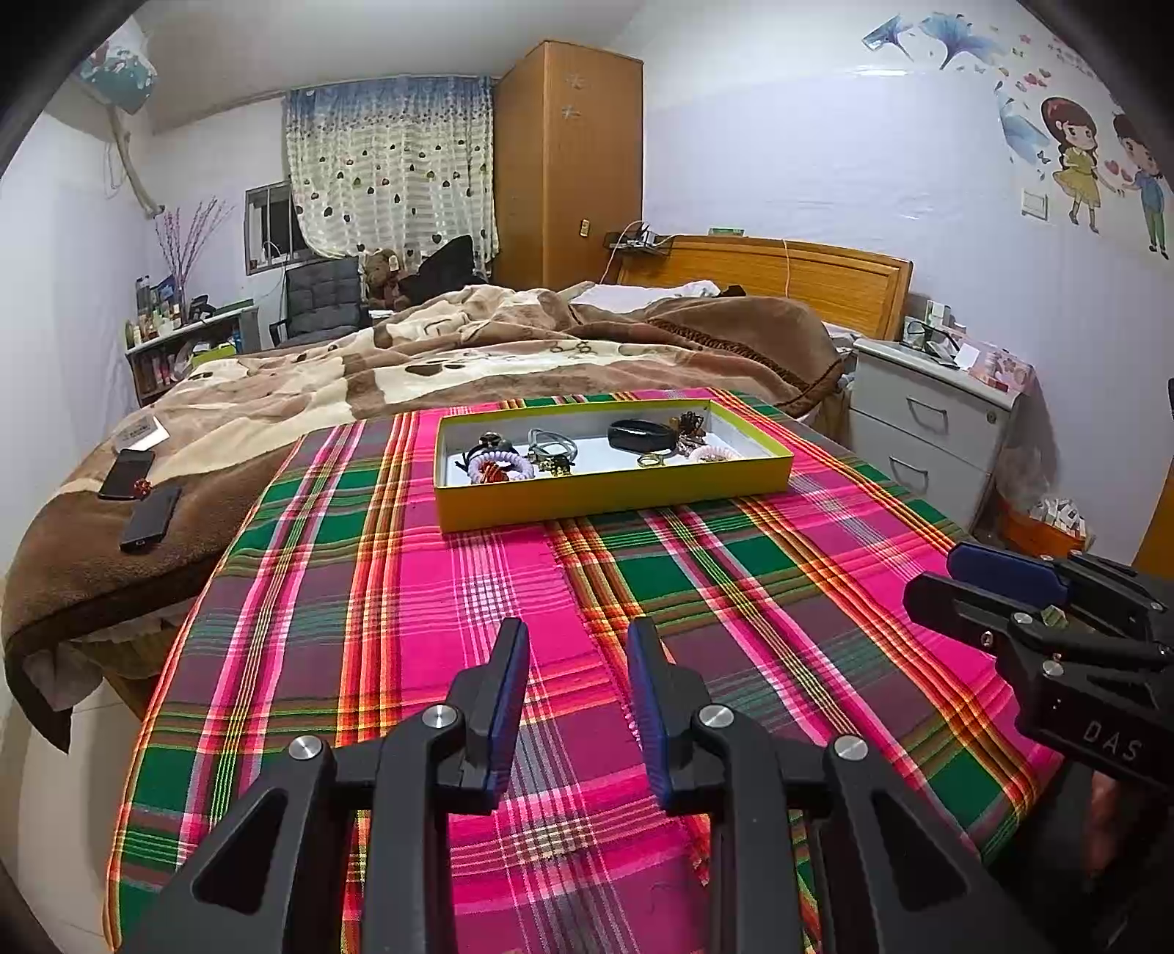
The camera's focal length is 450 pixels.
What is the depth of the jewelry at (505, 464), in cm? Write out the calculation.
Real size ≈ 5.0 cm
Opposite edges: (468, 468), (529, 463)
Apparent size = √((529 − 468)² + (468 − 463)²) = 61 px
Depth = focal length × real size / apparent size = 450 × 5.0 / 61 = 36.9 cm
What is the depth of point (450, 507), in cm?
28.7
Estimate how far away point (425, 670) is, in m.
0.20
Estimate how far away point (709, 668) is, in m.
0.20
